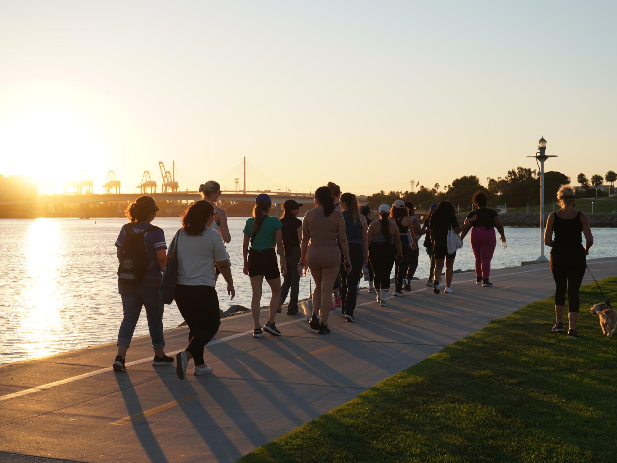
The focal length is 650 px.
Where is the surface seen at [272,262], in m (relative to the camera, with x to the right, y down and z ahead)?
(-0.45, 0.38, 8.10)

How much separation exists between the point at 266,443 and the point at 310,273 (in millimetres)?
4178

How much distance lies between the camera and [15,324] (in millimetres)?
15522

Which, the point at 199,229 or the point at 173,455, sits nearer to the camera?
the point at 173,455

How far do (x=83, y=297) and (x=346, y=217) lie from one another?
14.8 m

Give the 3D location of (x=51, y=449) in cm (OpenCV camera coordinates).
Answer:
(-165, 141, 421)

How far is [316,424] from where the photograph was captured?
4637 millimetres

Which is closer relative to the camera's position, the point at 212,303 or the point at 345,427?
the point at 345,427

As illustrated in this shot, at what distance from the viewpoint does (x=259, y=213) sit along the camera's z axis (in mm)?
8234

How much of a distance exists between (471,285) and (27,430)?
436 inches

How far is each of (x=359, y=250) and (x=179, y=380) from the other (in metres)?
3.94

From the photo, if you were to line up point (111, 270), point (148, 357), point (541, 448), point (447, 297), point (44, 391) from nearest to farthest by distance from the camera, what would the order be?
point (541, 448)
point (44, 391)
point (148, 357)
point (447, 297)
point (111, 270)

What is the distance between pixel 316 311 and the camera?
28.6 feet

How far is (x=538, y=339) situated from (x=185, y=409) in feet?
14.2

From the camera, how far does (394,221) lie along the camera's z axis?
11282 mm

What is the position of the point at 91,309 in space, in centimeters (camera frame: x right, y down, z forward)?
(-613, 220, 1842)

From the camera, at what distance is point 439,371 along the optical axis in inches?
240

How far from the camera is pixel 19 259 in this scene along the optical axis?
44.1m

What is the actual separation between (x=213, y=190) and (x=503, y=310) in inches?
192

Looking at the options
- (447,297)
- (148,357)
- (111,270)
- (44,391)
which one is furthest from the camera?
(111,270)

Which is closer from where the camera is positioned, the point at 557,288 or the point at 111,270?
the point at 557,288

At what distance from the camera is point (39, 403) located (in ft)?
17.3

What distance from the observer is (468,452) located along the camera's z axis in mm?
4067
